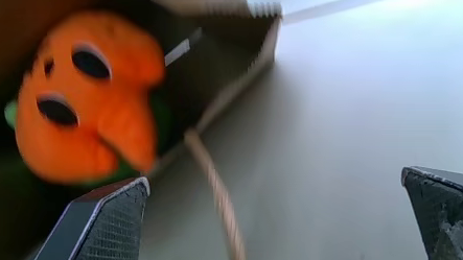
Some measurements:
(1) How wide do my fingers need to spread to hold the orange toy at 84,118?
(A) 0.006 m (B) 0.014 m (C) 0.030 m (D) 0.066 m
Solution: (D)
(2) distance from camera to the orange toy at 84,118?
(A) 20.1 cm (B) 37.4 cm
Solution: (A)
